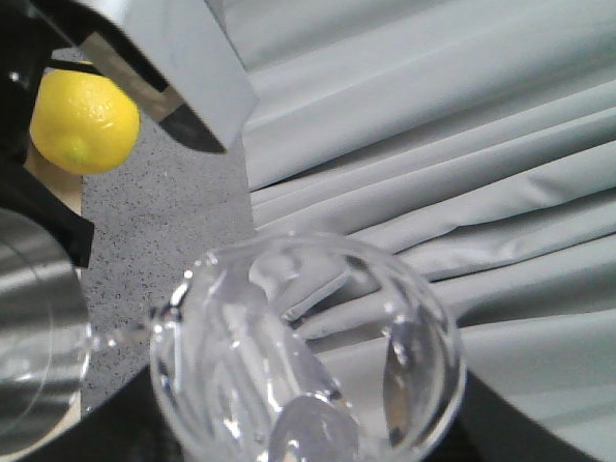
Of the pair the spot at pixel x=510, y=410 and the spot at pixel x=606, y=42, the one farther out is the spot at pixel x=606, y=42.
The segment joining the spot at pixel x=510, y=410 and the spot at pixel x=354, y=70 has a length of 67.1 centimetres.
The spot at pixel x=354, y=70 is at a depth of 70.3 centimetres.
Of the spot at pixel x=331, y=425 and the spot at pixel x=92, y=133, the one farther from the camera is the spot at pixel x=92, y=133.
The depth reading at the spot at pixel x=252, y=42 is 75.9 centimetres.
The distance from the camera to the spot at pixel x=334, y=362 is 11.6 centimetres.
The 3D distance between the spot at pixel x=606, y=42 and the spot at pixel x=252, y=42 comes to 46.6 centimetres.
